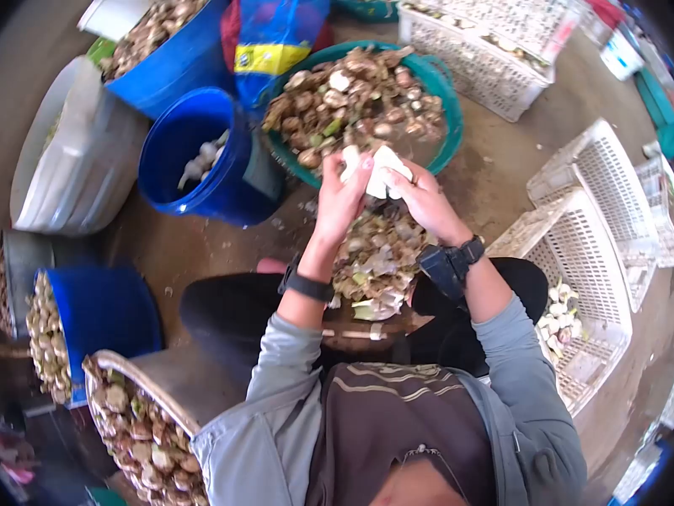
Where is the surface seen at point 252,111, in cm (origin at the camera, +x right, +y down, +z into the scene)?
(-29.6, -50.6, 79.0)

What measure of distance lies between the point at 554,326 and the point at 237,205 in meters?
1.092

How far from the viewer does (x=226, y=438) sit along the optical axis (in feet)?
0.527

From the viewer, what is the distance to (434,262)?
0.275 meters

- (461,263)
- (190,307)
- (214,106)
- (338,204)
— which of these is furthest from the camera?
(214,106)

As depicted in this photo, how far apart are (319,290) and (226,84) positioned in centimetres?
78.7

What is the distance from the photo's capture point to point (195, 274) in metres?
0.842

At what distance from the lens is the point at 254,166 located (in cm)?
57.8

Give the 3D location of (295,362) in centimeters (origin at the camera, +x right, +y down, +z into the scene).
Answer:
(-5.0, 13.7, 29.9)

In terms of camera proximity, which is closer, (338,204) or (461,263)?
(461,263)

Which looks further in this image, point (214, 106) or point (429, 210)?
point (214, 106)

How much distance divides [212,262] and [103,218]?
1.977 feet

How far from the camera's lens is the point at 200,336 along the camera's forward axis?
381 millimetres

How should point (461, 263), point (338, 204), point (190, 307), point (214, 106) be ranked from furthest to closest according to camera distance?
point (214, 106) > point (190, 307) > point (338, 204) > point (461, 263)

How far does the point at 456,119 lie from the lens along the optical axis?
0.591m

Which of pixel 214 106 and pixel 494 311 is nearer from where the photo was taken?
pixel 494 311

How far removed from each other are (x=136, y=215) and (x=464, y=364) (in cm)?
133.9

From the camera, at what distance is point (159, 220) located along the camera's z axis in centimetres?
89.5

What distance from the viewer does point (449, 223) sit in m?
0.284

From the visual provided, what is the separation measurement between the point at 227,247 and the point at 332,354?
1.689 ft

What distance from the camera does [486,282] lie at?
0.282m

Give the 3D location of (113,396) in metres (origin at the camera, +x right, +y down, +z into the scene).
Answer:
(-0.514, 0.334, 0.355)

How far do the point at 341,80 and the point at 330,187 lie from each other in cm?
44.2
